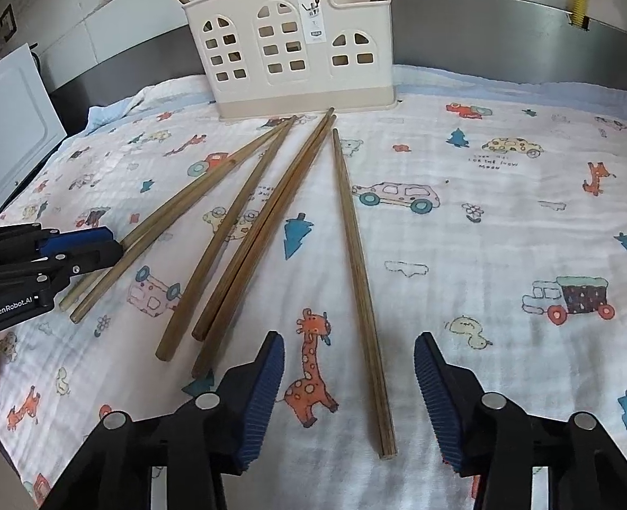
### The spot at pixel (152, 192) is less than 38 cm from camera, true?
yes

